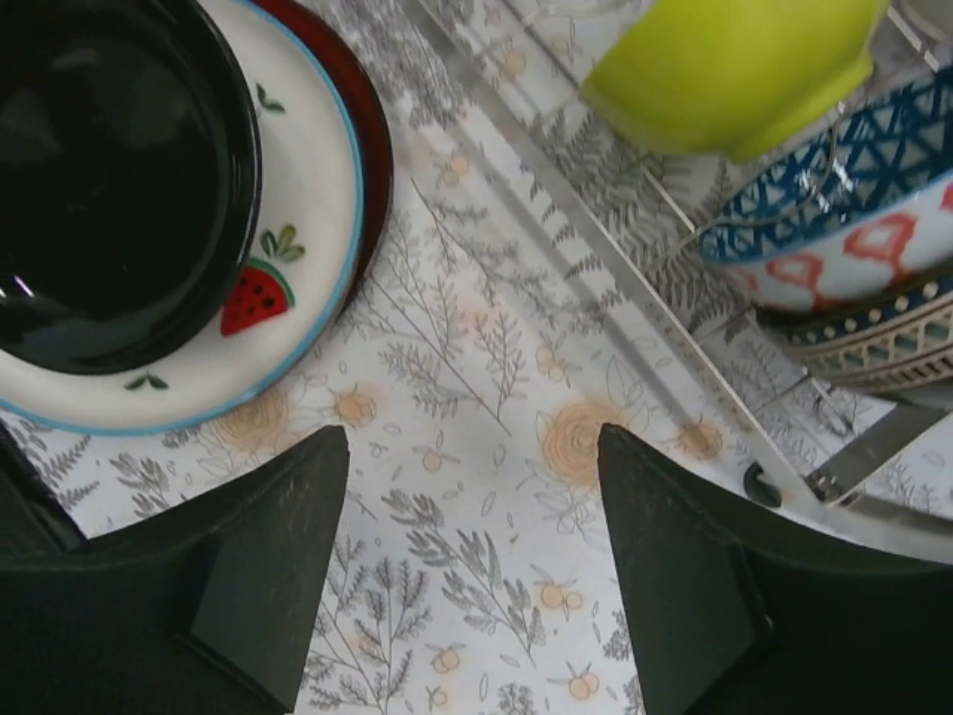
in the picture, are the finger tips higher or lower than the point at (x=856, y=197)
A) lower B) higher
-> A
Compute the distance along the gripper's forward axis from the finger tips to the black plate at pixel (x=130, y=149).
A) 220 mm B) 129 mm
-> B
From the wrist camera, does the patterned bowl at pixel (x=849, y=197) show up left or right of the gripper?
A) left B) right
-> B
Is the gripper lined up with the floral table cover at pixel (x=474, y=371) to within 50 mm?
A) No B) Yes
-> A
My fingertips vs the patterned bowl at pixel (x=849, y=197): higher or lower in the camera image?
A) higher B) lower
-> B
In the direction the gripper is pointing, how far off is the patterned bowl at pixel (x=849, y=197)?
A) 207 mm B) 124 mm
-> B
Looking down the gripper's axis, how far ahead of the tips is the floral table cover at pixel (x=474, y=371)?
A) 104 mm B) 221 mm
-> A
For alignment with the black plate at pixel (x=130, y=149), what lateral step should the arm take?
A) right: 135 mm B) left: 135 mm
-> B
